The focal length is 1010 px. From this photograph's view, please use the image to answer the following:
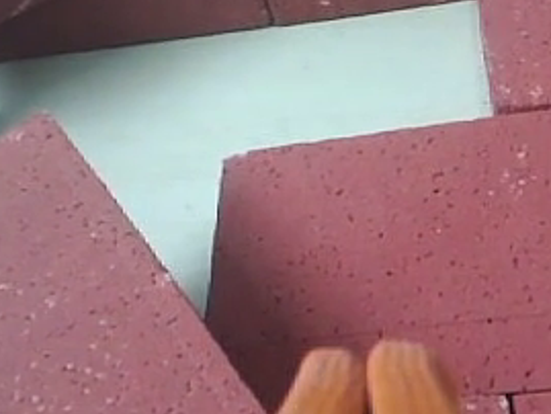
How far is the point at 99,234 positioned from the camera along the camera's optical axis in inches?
14.00

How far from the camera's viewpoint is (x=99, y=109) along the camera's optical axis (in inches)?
21.07

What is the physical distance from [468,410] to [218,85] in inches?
9.73

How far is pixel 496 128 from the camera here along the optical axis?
393mm

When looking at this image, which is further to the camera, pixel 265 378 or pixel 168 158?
pixel 168 158

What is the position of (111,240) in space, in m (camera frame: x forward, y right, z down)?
(0.352, -0.055, 0.011)

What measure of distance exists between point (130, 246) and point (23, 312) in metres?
0.040

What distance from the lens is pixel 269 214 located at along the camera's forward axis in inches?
15.83

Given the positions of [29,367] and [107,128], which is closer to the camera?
[29,367]

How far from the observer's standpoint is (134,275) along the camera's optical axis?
0.340 meters

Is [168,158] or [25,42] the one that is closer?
[168,158]

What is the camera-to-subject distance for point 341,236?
386 millimetres

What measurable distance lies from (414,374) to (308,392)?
0.012 metres

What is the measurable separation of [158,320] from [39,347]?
1.57 inches

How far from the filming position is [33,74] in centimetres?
56.4

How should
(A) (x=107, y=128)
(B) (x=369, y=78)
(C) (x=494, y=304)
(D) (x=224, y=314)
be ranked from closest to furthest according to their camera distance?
(C) (x=494, y=304)
(D) (x=224, y=314)
(B) (x=369, y=78)
(A) (x=107, y=128)

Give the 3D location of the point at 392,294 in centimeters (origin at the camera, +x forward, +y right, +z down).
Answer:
(36.6, 4.2, 3.2)

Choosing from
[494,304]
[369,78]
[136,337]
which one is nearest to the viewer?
[136,337]

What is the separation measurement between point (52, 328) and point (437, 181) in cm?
15.1

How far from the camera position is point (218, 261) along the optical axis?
0.396 metres

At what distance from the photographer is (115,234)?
0.353 m

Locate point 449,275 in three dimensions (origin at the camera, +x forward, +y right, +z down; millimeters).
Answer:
(363, 63, 25)

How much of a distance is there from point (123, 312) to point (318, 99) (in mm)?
197
